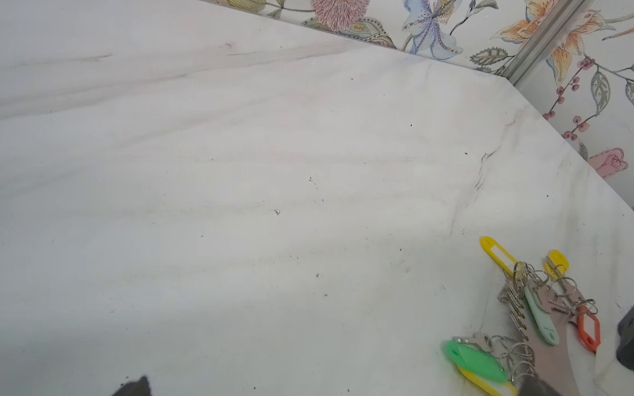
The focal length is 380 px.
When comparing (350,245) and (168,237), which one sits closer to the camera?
(168,237)

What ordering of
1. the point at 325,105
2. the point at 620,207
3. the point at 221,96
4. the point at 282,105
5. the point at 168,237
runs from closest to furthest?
the point at 168,237, the point at 221,96, the point at 282,105, the point at 325,105, the point at 620,207

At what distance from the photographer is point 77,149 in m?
0.244

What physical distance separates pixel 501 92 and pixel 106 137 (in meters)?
0.648

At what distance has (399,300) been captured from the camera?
273 millimetres

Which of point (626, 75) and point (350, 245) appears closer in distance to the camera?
point (350, 245)

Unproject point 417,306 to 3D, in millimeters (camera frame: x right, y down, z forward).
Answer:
(73, 73, 276)

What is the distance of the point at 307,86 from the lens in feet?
1.330

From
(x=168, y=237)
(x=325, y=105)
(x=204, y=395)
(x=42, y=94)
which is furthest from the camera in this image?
(x=325, y=105)

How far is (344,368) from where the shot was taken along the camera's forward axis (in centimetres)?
22.4

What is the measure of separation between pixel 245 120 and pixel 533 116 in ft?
1.864

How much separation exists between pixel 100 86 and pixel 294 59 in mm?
211

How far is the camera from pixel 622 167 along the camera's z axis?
2.155 feet

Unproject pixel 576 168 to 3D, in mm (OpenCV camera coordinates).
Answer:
(422, -45, 597)

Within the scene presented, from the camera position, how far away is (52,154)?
9.22 inches

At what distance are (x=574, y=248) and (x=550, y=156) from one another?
0.202 meters

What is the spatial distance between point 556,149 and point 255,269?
0.578 m

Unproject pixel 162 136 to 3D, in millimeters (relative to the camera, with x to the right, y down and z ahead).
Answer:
(-110, -41, 278)

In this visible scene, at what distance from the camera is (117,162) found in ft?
0.818

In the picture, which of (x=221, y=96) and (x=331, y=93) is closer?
(x=221, y=96)

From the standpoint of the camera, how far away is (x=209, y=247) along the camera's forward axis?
23.7 cm

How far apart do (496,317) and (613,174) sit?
556mm

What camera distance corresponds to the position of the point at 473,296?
1.007 feet
